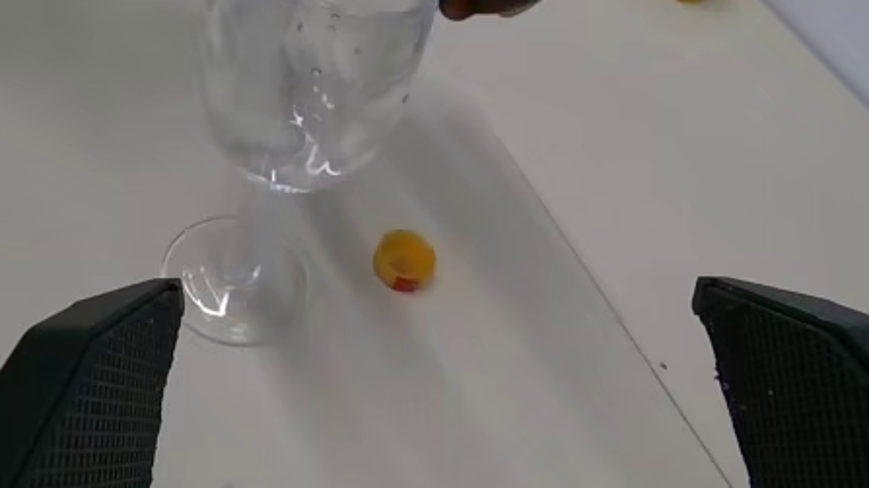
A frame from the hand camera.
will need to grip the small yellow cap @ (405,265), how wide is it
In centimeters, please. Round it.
3 cm

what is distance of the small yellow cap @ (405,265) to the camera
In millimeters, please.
370 mm

